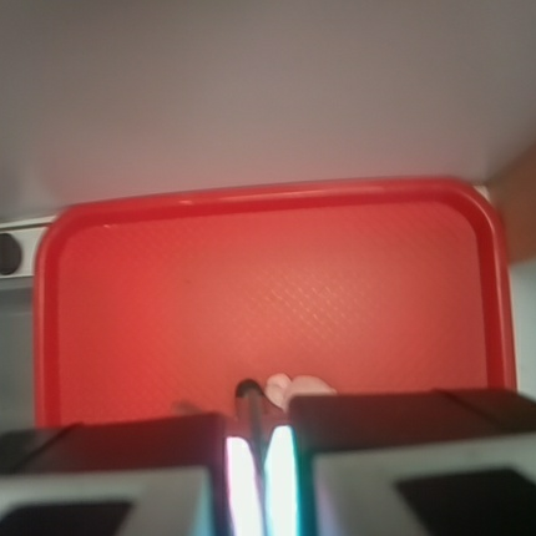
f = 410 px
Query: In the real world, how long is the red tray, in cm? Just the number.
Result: 39.9
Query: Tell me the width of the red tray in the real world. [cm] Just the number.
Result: 15.6
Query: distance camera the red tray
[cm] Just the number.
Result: 34.6
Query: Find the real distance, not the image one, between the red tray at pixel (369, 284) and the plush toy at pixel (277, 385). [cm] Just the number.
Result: 11.4
